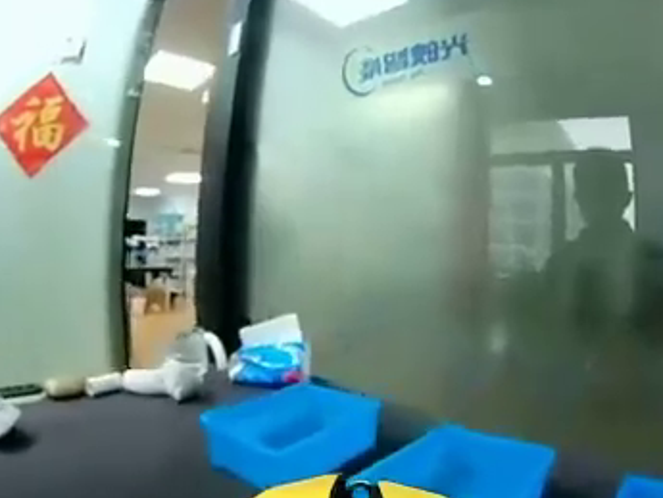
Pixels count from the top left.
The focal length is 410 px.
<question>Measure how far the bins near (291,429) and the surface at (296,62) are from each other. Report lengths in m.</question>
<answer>about 0.682 m</answer>
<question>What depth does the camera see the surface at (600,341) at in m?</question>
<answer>about 0.376 m</answer>
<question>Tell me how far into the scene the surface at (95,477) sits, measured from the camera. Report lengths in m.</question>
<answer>about 0.298 m</answer>
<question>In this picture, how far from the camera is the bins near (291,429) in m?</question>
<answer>about 0.444 m</answer>
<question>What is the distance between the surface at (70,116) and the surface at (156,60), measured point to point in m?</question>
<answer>about 0.453 m</answer>
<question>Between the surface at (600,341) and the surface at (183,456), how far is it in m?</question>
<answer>about 0.476 m</answer>
